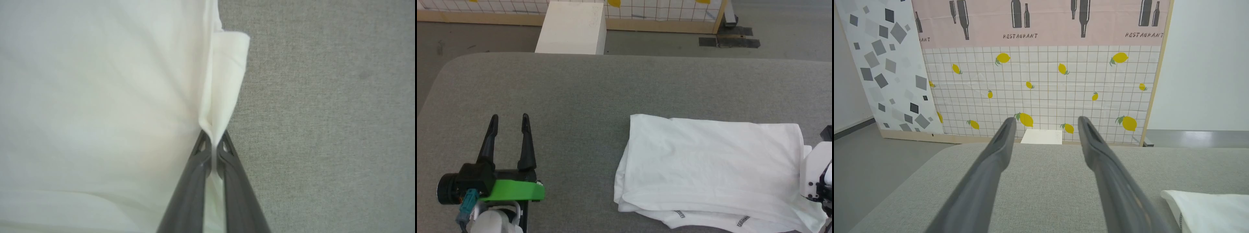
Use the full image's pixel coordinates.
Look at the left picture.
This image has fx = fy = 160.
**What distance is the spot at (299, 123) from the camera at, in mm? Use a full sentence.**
The spot at (299, 123) is at a depth of 130 millimetres.

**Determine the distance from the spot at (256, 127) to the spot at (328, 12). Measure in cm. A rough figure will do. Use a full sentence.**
As the crow flies, the spot at (256, 127) to the spot at (328, 12) is 11 centimetres.

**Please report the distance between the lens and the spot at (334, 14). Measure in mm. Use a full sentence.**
The depth of the spot at (334, 14) is 126 millimetres.

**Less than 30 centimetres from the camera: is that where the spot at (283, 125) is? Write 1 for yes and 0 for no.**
1

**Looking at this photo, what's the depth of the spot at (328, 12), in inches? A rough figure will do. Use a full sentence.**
The distance between the lens and the spot at (328, 12) is 5 inches.

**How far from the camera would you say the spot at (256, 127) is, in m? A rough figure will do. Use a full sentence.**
The z-distance from the camera to the spot at (256, 127) is 0.12 metres.

